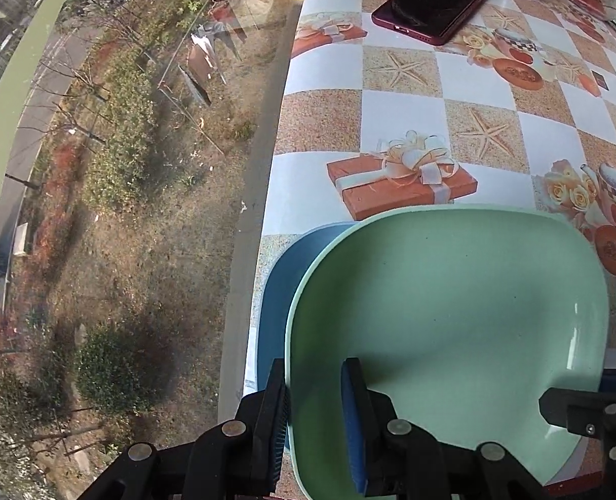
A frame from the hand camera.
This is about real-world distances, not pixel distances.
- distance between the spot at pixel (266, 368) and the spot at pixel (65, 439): 1853 millimetres.
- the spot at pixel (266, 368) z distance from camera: 168 millimetres.
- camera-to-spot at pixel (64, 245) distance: 1339 millimetres.
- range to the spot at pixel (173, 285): 1134 millimetres.
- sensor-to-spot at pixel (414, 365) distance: 121 millimetres.
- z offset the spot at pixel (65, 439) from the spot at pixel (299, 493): 915 millimetres.
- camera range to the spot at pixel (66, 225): 1373 millimetres.
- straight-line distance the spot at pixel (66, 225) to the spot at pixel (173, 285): 925 millimetres.
